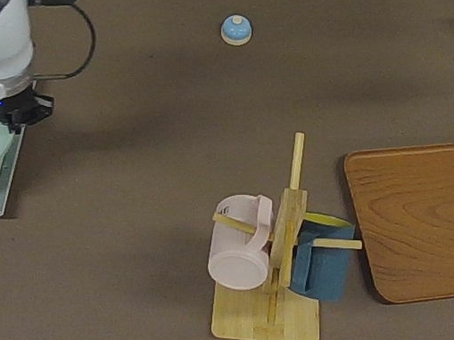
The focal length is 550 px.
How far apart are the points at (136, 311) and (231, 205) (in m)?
0.25
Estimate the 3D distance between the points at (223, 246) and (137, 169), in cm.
32.8
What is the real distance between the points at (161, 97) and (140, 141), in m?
0.11
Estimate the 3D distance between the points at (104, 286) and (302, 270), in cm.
35.0
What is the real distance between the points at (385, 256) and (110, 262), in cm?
44.3
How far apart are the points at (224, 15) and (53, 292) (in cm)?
64.9
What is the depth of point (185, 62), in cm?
111.9
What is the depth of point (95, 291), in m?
0.85
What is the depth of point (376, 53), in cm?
114.1
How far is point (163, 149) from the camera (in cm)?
100.1
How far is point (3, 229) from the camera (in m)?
0.91
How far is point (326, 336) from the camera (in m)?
0.82
